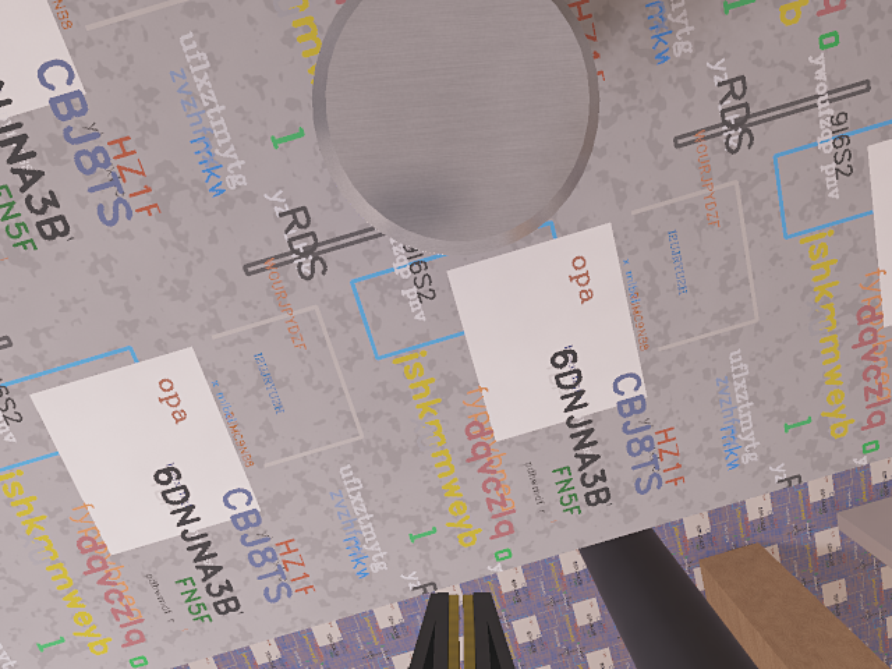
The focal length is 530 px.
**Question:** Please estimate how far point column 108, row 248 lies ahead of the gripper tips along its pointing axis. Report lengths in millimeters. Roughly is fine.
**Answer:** 164

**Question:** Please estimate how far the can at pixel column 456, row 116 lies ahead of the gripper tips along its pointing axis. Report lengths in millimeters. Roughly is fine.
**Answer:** 70

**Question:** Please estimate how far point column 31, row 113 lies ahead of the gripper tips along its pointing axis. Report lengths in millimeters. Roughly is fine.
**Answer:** 167

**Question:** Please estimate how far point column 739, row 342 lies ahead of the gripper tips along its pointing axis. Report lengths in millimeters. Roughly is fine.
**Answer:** 182

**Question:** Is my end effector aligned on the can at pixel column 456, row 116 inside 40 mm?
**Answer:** no

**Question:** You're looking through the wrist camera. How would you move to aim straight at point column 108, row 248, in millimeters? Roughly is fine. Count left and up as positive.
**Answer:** +158, +40

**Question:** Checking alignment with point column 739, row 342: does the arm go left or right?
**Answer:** right

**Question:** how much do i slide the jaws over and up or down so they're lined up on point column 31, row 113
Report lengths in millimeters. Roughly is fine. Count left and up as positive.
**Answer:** +182, +96

